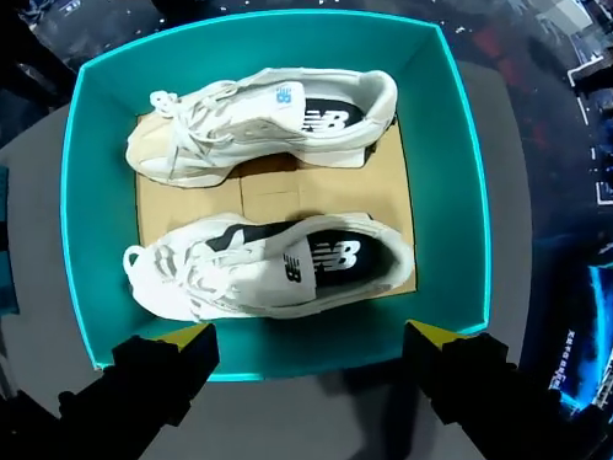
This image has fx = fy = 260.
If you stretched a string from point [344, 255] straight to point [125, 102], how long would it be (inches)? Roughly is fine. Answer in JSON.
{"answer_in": 13}

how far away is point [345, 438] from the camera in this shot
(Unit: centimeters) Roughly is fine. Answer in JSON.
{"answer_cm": 32}

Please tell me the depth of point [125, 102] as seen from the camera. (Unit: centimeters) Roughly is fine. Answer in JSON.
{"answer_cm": 24}

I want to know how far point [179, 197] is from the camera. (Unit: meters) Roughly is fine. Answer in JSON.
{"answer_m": 0.29}

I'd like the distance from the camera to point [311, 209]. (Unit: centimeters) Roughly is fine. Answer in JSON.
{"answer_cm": 31}

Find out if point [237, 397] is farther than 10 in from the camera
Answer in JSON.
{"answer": true}

